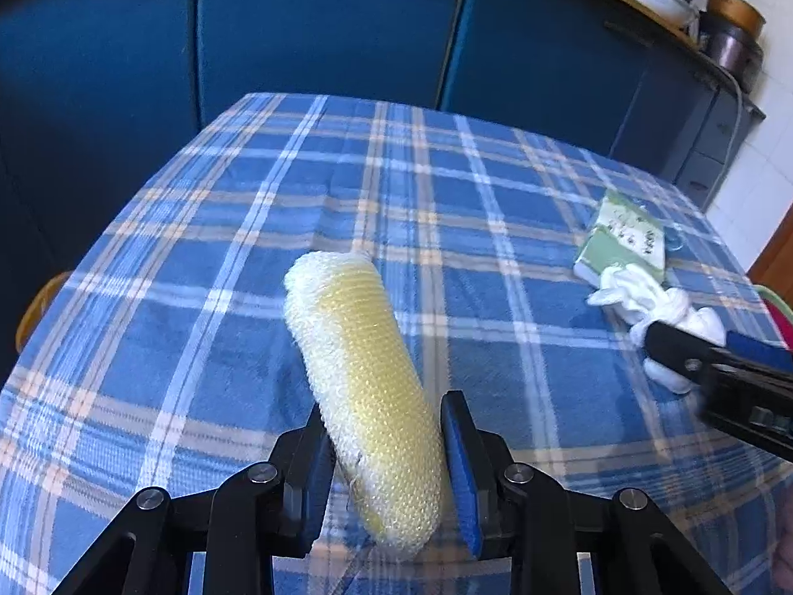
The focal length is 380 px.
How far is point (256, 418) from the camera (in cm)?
13.3
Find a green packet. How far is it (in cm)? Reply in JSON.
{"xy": [625, 233], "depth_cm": 22.0}
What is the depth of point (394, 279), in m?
0.19
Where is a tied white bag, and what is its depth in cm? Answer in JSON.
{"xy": [628, 289], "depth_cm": 16.9}
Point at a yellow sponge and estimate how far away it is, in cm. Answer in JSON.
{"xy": [380, 424], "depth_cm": 9.2}
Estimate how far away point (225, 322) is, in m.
0.16
